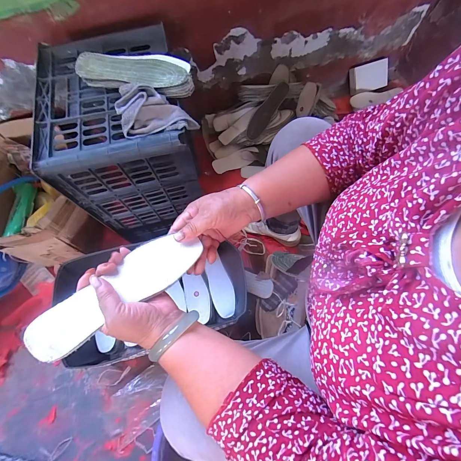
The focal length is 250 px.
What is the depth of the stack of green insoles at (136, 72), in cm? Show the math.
Opposite edges: (75, 64), (193, 81)
Actual span: about 23.2 cm
Span in pixels = sqrt((193 - 75)^2 + (81 - 64)^2) = 119 px
Distance from the camera = focal length * actual span / span in pixels = 250 * 23.2 / 119 = 48.7 cm
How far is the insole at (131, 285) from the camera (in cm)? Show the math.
Opposite edges: (29, 352), (198, 239)
Actual span: about 25.4 cm
Span in pixels = sqrt((198 - 29)^2 + (352 - 239)^2) = 203 px
Distance from the camera = focal length * actual span / span in pixels = 250 * 25.4 / 203 = 31.3 cm
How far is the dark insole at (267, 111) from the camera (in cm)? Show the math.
Opposite edges: (287, 83), (247, 138)
Actual span: about 25.0 cm
Span in pixels = sqrt((287 - 247)^2 + (138 - 83)^2) = 68 px
Distance from the camera = focal length * actual span / span in pixels = 250 * 25.0 / 68 = 91.9 cm
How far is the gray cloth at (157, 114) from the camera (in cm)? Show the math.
Opposite edges: (122, 132), (197, 122)
Actual span: about 13.6 cm
Span in pixels = sqrt((197 - 122)^2 + (132 - 122)^2) = 76 px
Distance from the camera = focal length * actual span / span in pixels = 250 * 13.6 / 76 = 44.7 cm
